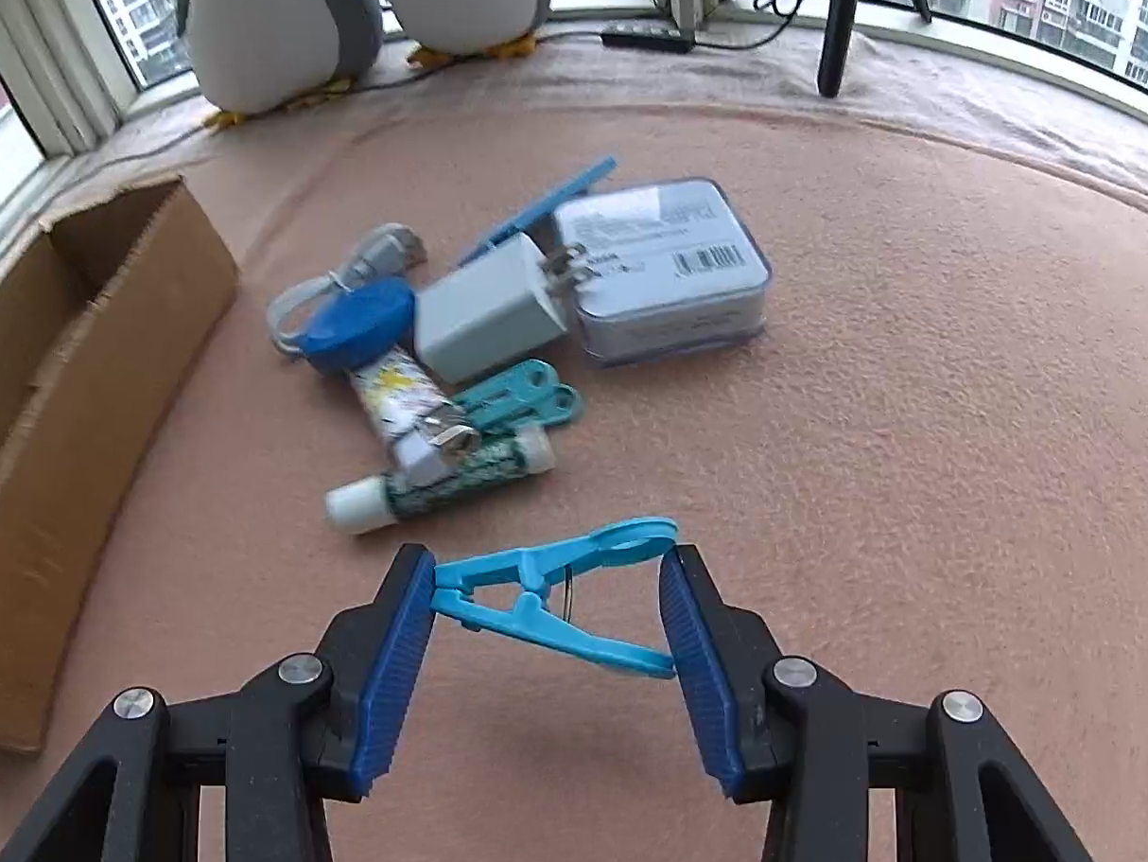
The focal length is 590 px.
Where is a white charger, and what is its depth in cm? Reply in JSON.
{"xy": [491, 310], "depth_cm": 18.8}
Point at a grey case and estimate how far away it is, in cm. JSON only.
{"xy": [665, 272], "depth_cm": 19.3}
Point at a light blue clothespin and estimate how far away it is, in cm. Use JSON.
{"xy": [534, 603], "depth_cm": 11.0}
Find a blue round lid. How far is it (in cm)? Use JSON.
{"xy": [358, 324], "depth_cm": 20.3}
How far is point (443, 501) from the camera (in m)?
0.177
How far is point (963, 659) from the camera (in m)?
0.127
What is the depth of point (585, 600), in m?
0.160
